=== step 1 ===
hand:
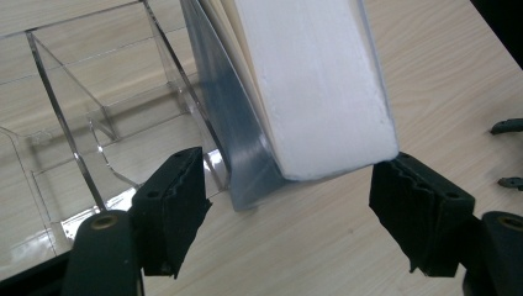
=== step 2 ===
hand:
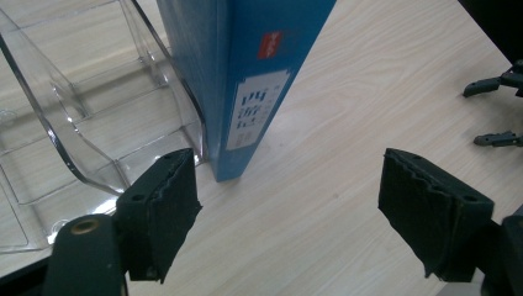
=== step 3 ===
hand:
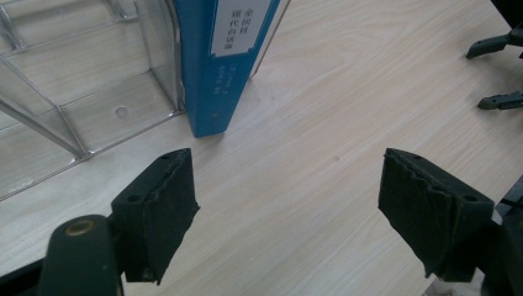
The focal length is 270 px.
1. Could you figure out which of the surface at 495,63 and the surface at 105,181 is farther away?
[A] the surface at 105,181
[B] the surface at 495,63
B
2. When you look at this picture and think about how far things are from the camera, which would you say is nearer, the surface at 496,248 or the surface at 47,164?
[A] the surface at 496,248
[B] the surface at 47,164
A
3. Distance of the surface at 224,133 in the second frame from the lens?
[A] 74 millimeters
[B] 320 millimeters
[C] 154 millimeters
C
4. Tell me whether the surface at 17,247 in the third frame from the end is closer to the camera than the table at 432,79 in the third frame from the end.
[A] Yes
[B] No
A
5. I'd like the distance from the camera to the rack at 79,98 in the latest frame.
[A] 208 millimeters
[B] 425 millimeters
A
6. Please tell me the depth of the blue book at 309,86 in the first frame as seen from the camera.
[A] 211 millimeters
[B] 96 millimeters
B
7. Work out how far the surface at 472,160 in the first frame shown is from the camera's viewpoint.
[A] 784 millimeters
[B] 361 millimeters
B
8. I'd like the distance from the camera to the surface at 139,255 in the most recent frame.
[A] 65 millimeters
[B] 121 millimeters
A
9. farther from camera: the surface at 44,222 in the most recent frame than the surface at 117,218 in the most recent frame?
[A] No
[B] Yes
B
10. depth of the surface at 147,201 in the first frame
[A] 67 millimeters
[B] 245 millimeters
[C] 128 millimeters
A
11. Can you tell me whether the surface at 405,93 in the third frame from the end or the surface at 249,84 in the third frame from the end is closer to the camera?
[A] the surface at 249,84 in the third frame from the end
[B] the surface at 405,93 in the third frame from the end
A
